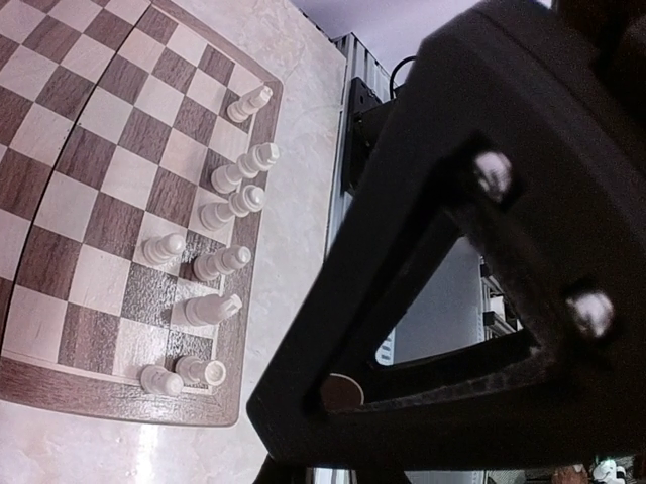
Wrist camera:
Do you think the surface at (200, 228) or the surface at (473, 325) is closer to the camera?
Out of the surface at (200, 228) and the surface at (473, 325), closest to the camera is the surface at (200, 228).
Given the surface at (219, 440) and the surface at (274, 42), return the one closer to the camera.
Between the surface at (219, 440) and the surface at (274, 42), the one that comes first in depth is the surface at (219, 440).
Does the gap between the lens and the surface at (353, 154) exceed 63 centimetres?
no
Find which of the surface at (118, 279) and the surface at (151, 74) lies farther from the camera.
Of the pair the surface at (118, 279) and the surface at (151, 74), the one farther out is the surface at (151, 74).
Compute the norm of the vector from the surface at (274, 42) to the surface at (200, 228).
The surface at (274, 42) and the surface at (200, 228) sit about 26.0 centimetres from each other.
